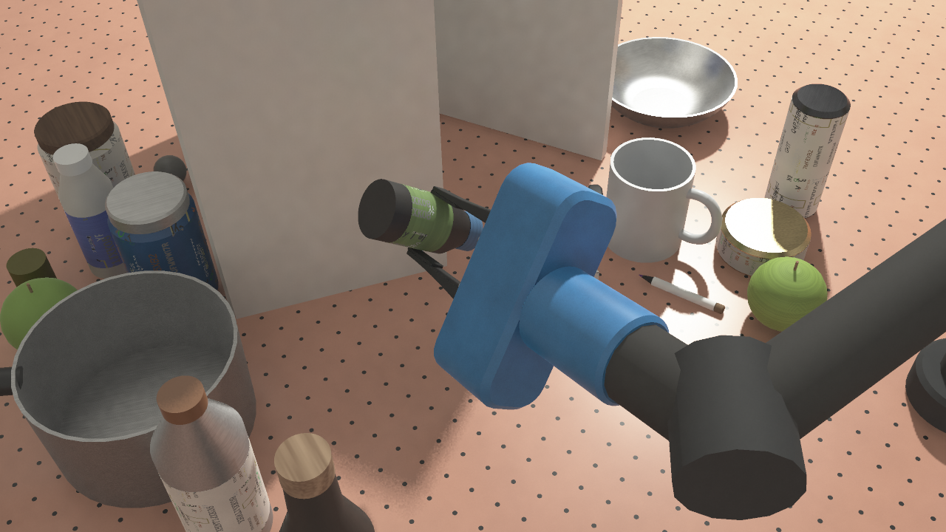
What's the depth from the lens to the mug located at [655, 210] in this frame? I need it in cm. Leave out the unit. 86.5
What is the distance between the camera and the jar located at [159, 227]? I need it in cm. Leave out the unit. 79.1
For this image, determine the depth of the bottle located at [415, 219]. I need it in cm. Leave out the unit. 66.4
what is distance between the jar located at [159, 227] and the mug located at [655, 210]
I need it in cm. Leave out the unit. 43.9
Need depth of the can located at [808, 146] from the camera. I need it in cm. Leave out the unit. 88.4
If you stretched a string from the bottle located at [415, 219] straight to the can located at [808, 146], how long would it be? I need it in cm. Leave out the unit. 42.6
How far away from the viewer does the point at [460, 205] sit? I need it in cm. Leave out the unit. 66.2
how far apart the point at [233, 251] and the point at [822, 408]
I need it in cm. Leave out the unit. 51.9
